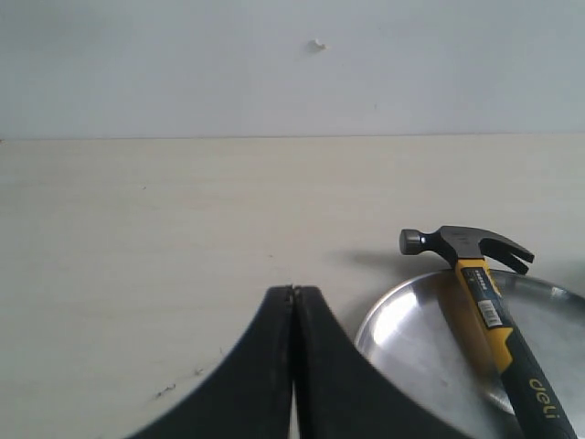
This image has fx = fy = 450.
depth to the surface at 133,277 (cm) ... 39
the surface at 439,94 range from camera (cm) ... 60
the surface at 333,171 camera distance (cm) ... 55
